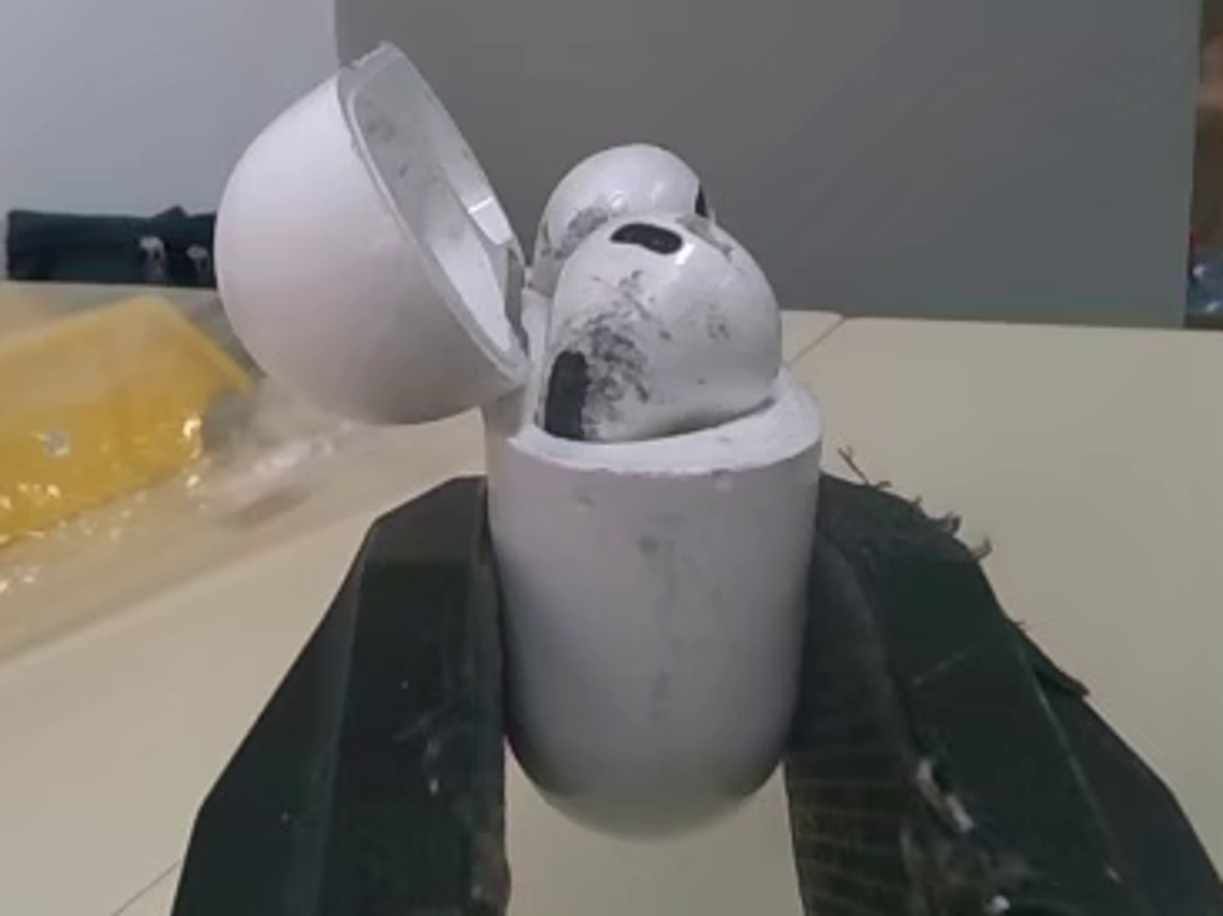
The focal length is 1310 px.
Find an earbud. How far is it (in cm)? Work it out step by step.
Position in the image: (663, 312)
Opposite edges: (549, 329), (780, 329)
Apparent size = 780 - 549 = 231 px
Real size ≈ 1.4 cm
Depth = focal length * real size / apparent size = 1310 * 1.4 / 231 = 7.9 cm
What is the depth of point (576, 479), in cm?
7.3
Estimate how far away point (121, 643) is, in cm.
40.8
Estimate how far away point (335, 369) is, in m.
0.075
